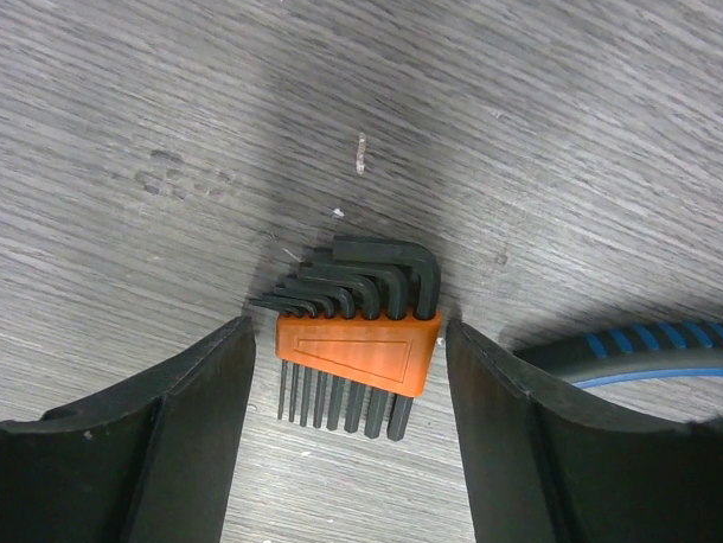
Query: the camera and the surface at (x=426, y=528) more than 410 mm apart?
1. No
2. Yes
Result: 1
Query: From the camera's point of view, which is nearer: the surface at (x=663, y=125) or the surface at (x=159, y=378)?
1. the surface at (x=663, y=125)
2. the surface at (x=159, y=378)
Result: 2
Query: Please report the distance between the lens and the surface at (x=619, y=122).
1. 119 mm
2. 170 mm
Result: 1
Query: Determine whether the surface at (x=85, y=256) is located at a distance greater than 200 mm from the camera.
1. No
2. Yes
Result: 1
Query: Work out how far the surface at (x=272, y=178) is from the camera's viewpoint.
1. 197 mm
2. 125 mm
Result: 2
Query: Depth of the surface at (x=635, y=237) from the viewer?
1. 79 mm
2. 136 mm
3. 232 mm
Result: 2
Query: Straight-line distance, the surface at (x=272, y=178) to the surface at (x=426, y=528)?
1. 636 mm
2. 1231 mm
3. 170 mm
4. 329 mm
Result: 3
